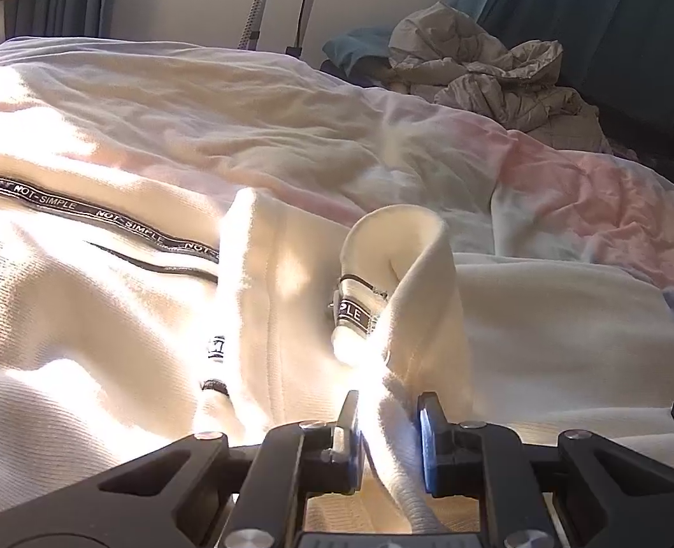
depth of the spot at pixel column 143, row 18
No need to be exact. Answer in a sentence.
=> The depth is 57 inches.
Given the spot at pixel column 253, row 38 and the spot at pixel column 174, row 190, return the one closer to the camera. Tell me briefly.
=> Looks like the spot at pixel column 174, row 190.
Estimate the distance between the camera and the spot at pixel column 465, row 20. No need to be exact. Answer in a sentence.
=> It's roughly 50 inches from the lens.
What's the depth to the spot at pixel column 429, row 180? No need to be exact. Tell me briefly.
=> 17 inches.
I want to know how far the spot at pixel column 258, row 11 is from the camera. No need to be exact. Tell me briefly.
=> Around 46 inches.
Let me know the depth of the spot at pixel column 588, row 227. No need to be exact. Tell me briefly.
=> Somewhere near 20 inches.
